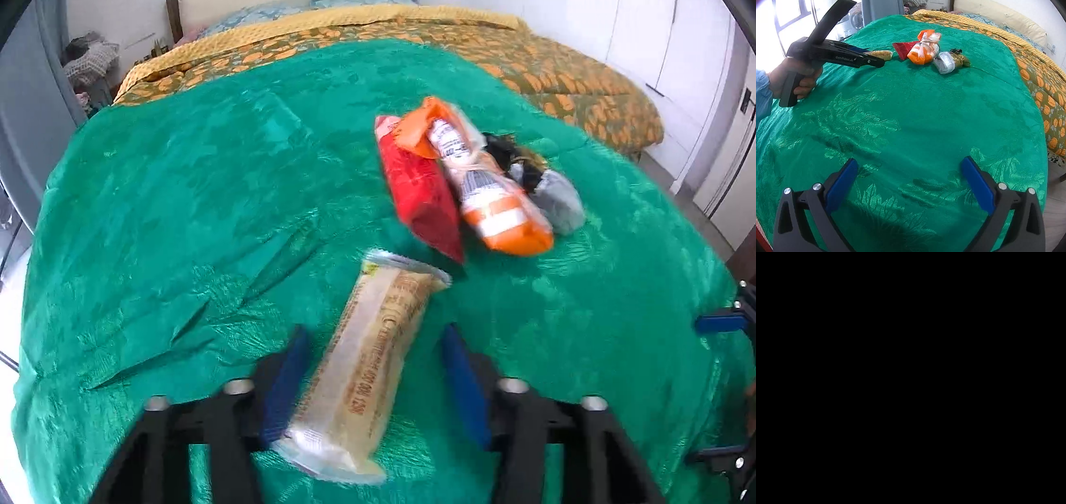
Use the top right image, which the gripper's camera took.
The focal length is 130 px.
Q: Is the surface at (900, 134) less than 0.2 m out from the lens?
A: Yes
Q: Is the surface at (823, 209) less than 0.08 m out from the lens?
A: Yes
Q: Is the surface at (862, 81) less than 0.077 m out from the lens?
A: No
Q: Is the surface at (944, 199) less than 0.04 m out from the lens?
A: No
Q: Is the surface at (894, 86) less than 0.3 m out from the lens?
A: Yes
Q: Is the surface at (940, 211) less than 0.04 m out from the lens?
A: No
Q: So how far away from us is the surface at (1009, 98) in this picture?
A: 0.159 m
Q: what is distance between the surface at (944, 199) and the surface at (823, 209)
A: 0.086 m
